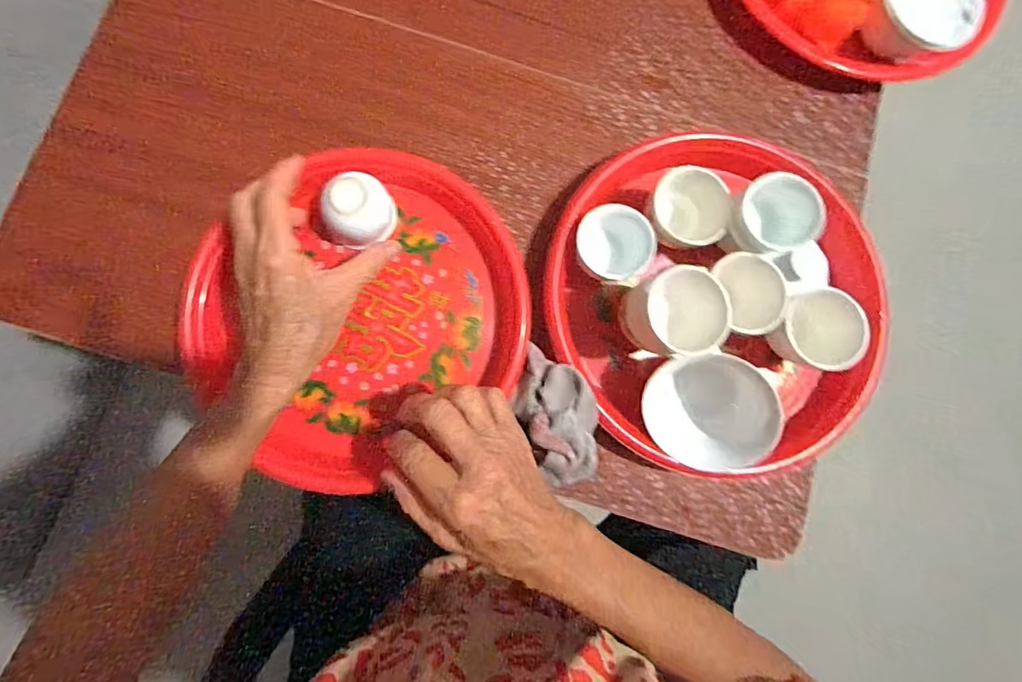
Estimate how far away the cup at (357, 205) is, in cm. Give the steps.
Endpoints: (317, 210), (398, 210)
Real span ≈ 5.9 cm
Apparent span = 398 − 317 = 81 px
Focal length ≈ 490 px
Distance = focal length × real span ÷ apparent span = 490 × 5.9 ÷ 81 = 35.7 cm
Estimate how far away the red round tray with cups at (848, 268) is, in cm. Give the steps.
Endpoints: (540, 305), (888, 305)
Real span ≈ 24.9 cm
Apparent span = 888 − 540 = 348 px
Distance = focal length × real span ÷ apparent span = 490 × 24.9 ÷ 348 = 35.1 cm
